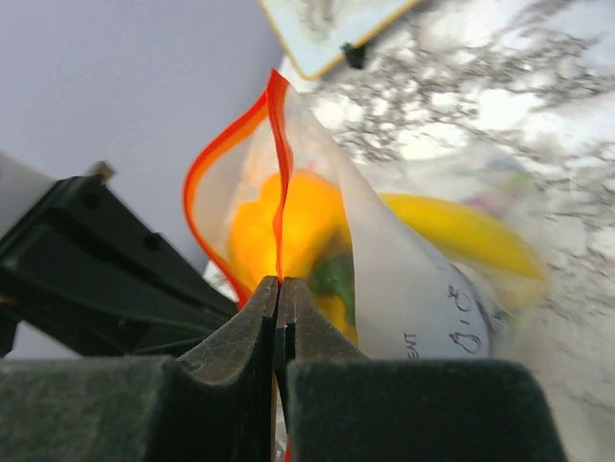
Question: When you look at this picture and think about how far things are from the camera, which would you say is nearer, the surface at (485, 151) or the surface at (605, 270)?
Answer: The surface at (605, 270).

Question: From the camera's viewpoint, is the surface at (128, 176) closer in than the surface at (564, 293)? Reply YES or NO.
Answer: NO.

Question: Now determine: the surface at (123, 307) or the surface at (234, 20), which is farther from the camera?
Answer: The surface at (234, 20).

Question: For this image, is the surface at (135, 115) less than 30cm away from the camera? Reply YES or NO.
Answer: NO.

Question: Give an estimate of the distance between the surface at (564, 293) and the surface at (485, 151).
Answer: 14cm.

